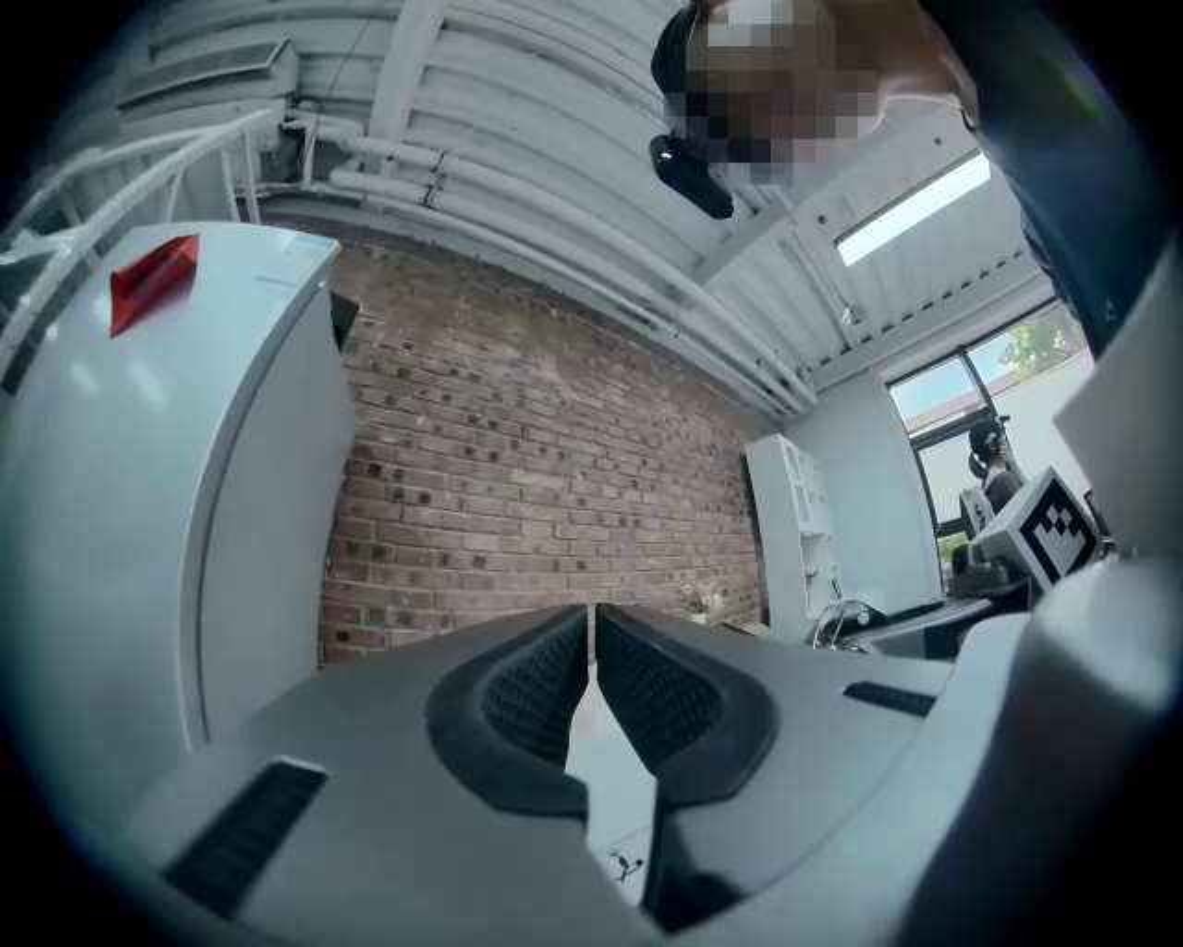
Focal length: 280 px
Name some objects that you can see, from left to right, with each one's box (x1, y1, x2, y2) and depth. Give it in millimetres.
1. potted plant: [684, 586, 723, 625]; 1014 mm
2. white cabinet: [747, 435, 841, 642]; 1670 mm

